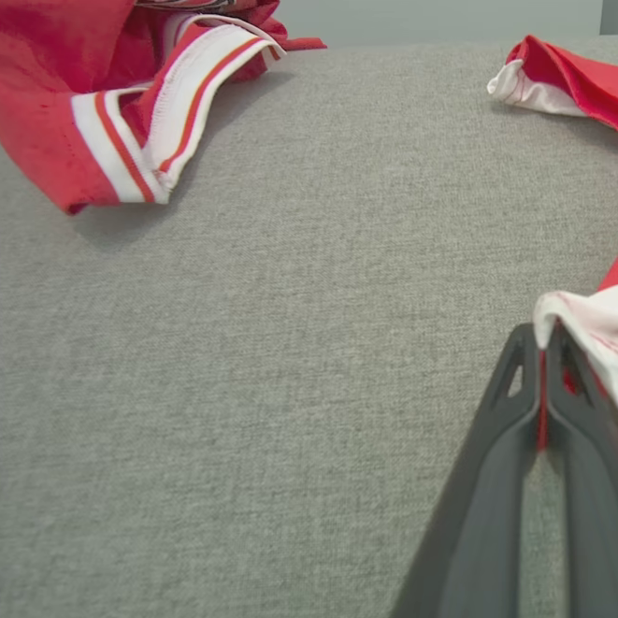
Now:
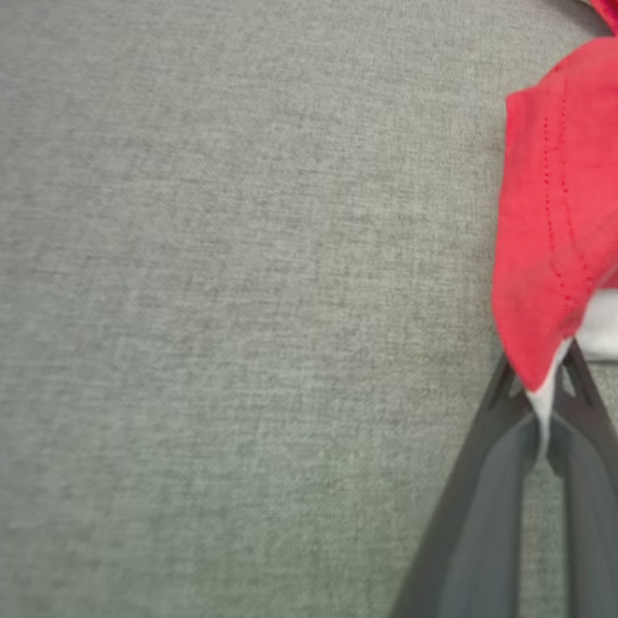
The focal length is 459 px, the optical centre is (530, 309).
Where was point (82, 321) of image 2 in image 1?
[280, 553]
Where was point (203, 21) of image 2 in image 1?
[309, 235]
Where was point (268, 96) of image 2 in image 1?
[379, 301]
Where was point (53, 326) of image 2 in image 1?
[258, 562]
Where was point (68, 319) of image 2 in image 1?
[268, 553]
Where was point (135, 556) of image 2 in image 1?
out of view
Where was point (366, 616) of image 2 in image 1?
out of view
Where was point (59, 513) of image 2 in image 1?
out of view
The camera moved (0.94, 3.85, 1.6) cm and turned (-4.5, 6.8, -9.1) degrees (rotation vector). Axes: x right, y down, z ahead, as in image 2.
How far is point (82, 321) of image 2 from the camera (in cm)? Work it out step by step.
Same point in image 1: (280, 553)
Lens distortion: too large to triangulate
Estimated depth ≈ 9.2 cm
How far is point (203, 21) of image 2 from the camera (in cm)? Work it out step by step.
Same point in image 1: (309, 235)
Lens distortion: too large to triangulate
Estimated depth ≈ 14.8 cm
